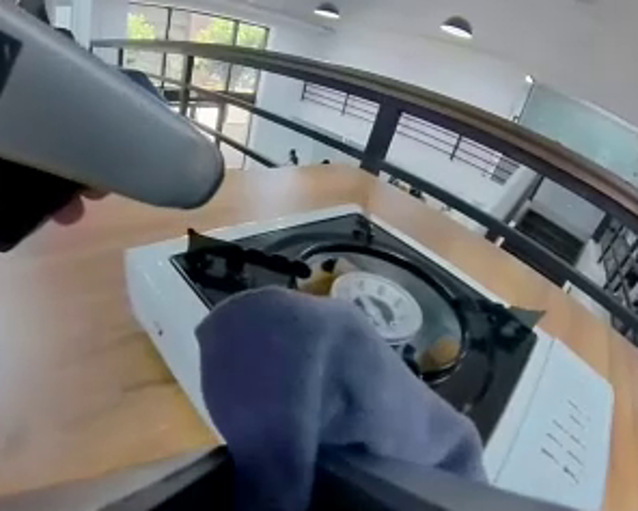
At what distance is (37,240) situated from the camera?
0.290 m

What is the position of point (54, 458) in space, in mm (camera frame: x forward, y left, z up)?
(135, 156, -121)

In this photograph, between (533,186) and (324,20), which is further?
(324,20)

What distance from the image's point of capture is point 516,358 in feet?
0.690

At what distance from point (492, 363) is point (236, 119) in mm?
7038

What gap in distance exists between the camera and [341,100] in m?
6.686

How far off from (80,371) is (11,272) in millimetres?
159

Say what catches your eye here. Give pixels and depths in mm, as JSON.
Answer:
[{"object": "dark railing", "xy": [494, 141], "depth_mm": 714}, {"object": "stove", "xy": [386, 305], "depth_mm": 234}, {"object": "cloth", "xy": [311, 412], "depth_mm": 89}]

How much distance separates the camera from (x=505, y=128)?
2.268 feet

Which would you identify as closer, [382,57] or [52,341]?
[52,341]

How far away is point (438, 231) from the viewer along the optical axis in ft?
2.008

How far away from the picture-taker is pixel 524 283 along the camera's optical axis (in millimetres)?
539

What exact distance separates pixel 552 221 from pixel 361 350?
676.8 centimetres

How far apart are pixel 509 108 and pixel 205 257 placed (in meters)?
6.668

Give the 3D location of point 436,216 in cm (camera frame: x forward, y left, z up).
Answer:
(68.3, -25.0, 8.4)

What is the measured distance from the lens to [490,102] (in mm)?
5373

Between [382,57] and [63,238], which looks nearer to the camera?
[63,238]

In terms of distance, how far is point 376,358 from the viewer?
4.07 inches
